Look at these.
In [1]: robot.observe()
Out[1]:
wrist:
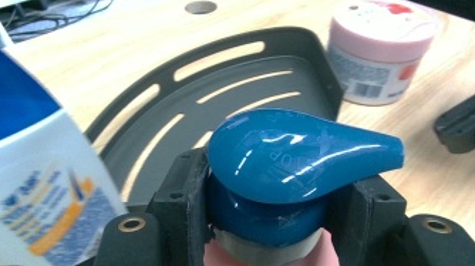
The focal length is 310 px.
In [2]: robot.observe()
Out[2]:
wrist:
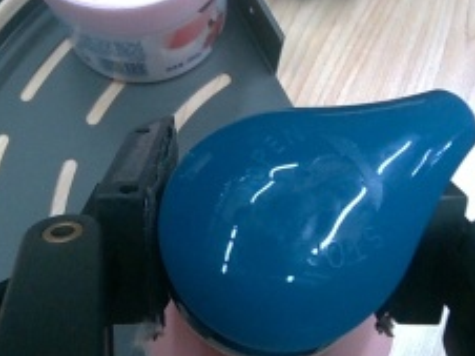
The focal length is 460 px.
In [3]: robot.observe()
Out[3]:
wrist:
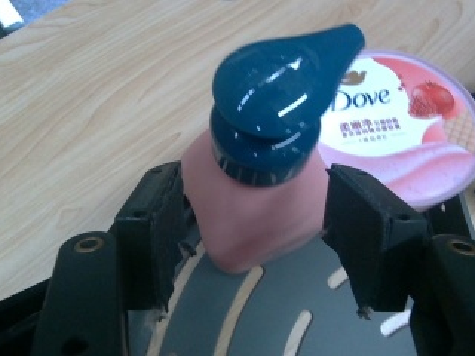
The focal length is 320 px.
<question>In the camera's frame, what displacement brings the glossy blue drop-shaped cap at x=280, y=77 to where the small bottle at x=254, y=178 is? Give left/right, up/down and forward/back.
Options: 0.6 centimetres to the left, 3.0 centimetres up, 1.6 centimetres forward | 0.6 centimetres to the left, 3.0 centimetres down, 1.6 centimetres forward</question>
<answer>0.6 centimetres to the left, 3.0 centimetres down, 1.6 centimetres forward</answer>
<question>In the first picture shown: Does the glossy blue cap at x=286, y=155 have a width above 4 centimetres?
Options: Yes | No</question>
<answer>No</answer>
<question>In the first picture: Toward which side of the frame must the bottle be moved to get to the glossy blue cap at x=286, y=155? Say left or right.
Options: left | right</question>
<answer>right</answer>
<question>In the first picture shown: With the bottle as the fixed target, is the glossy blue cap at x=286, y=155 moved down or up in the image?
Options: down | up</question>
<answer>down</answer>
